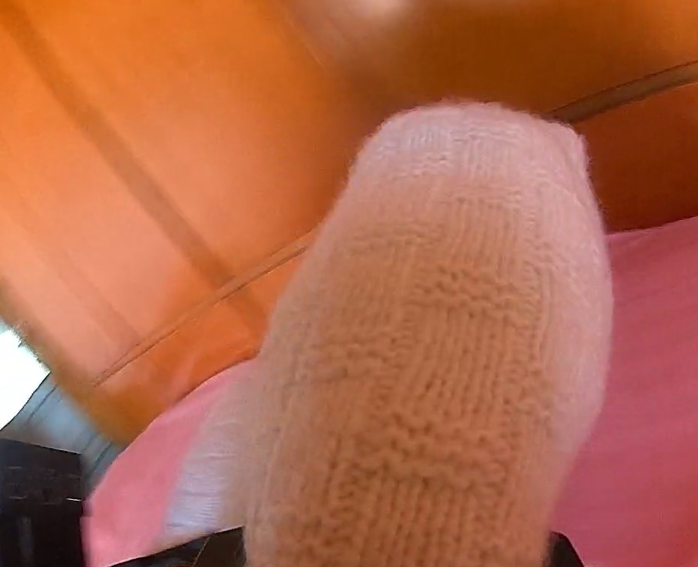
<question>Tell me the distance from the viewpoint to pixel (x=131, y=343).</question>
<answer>About 102.3 centimetres</answer>
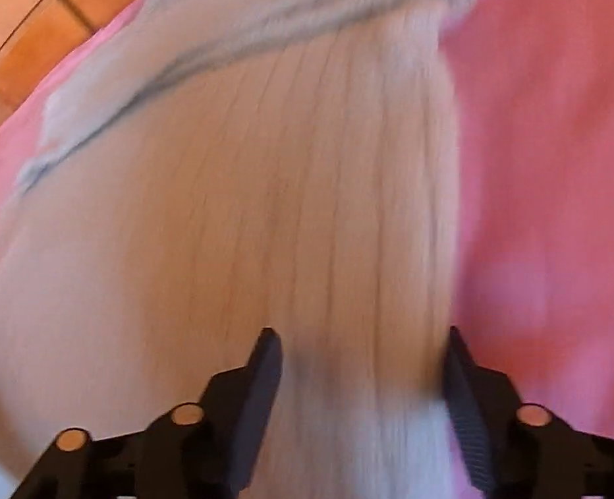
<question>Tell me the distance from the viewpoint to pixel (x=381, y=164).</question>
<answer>About 14.1 centimetres</answer>
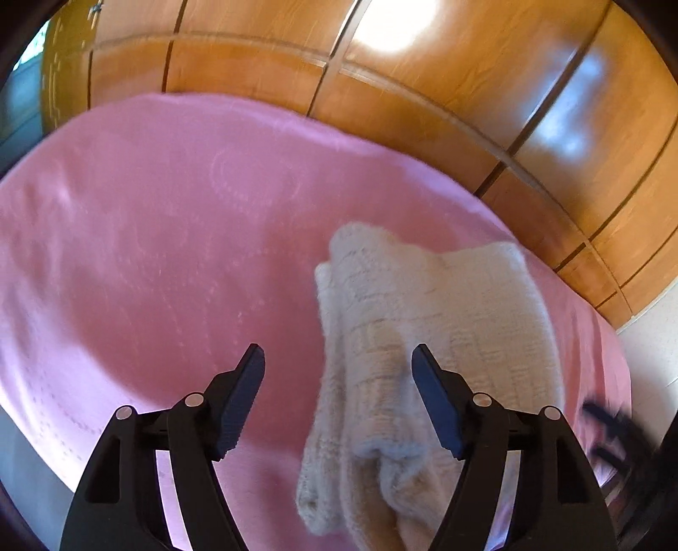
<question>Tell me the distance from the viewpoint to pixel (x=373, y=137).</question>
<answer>About 48.0 centimetres</answer>
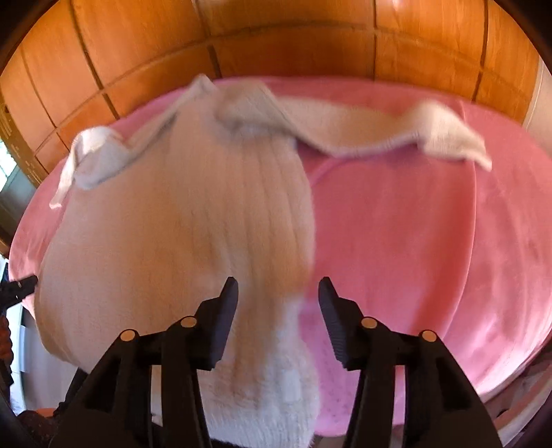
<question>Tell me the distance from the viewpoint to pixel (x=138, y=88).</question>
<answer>About 45.3 centimetres</answer>
